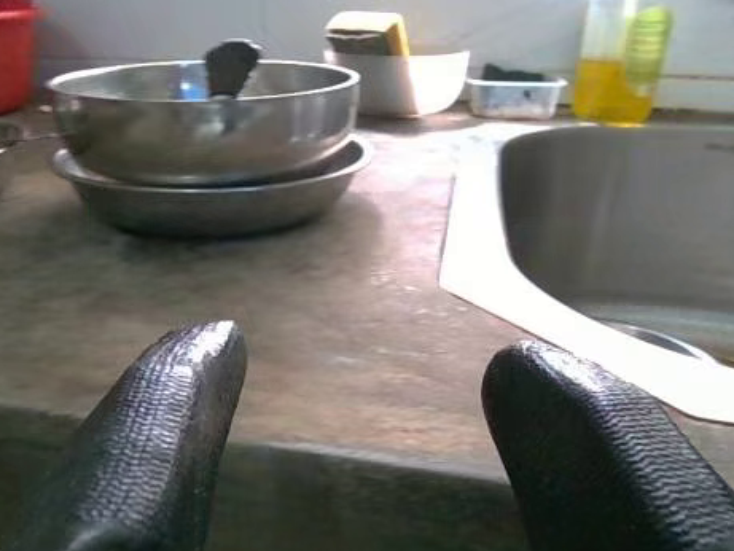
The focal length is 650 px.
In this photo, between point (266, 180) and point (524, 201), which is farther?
point (524, 201)

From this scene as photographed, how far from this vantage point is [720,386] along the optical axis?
0.194m

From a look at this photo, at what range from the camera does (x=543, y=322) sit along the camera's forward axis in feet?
0.755

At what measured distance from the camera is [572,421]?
0.256 feet

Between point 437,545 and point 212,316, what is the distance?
11.0cm

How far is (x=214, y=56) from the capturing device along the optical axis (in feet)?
0.841

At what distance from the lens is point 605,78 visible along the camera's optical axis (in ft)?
1.891

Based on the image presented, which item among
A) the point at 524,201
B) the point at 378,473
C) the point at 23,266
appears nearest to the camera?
the point at 378,473

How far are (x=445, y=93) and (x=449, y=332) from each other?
404mm

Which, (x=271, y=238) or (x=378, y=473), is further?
(x=271, y=238)

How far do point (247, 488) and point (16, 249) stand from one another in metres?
0.181

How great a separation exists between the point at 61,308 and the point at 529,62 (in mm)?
541

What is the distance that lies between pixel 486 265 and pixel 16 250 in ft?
0.681

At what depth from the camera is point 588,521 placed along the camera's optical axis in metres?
0.071

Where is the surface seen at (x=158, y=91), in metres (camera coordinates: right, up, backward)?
(-0.115, 0.101, -0.348)

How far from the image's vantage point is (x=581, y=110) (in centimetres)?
60.0

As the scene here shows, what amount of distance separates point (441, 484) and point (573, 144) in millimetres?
477

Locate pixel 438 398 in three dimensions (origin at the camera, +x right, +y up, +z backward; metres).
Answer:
(0.020, -0.035, -0.186)

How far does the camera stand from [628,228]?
60.9cm

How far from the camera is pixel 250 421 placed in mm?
174

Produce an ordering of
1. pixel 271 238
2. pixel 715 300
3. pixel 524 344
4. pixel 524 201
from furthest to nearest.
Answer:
pixel 715 300 > pixel 524 201 > pixel 271 238 > pixel 524 344

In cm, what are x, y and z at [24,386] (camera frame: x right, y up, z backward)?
(-10.0, -3.2, -18.3)
